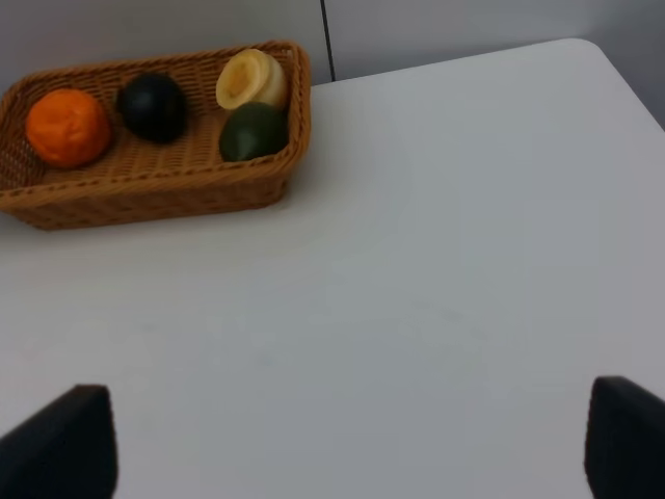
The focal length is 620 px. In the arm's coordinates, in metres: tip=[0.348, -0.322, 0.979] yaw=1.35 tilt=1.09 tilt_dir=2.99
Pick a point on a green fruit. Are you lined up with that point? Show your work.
Green fruit: at (255, 132)
Going straight down, the gripper lands: below the image
Gap right in the image: about -0.094 m
Gap up in the image: about 0.356 m
Image right, in the arm's axes = (cos(yaw), sin(yaw)) = (cos(1.35), sin(1.35)) = (0.219, 0.976)
Image up, in the arm's axes = (-sin(yaw), cos(yaw)) = (-0.976, 0.219)
Move = gap right * image right + gap up * image up = -0.094 * (0.219, 0.976) + 0.356 * (-0.976, 0.219) = (-0.368, -0.014) m
New position = tip + move = (0.348, -0.322) + (-0.368, -0.014) = (-0.020, -0.336) m
Length of the move = sqrt((-0.368)^2 + (-0.014)^2) = 0.368 m
Lined up (within 0.02 m)? 0.368 >= 0.02, so no
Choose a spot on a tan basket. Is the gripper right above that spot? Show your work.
Tan basket: at (143, 181)
Going straight down, the gripper lands: below the image
Gap right in the image: about -0.178 m
Gap up in the image: about 0.305 m
Image right, in the arm's axes = (cos(yaw), sin(yaw)) = (cos(1.35), sin(1.35)) = (0.219, 0.976)
Image up, in the arm's axes = (-sin(yaw), cos(yaw)) = (-0.976, 0.219)
Move = gap right * image right + gap up * image up = -0.178 * (0.219, 0.976) + 0.305 * (-0.976, 0.219) = (-0.337, -0.107) m
New position = tip + move = (0.348, -0.322) + (-0.337, -0.107) = (0.011, -0.429) m
Length of the move = sqrt((-0.337)^2 + (-0.107)^2) = 0.354 m
Lined up (within 0.02 m)? 0.354 >= 0.02, so no
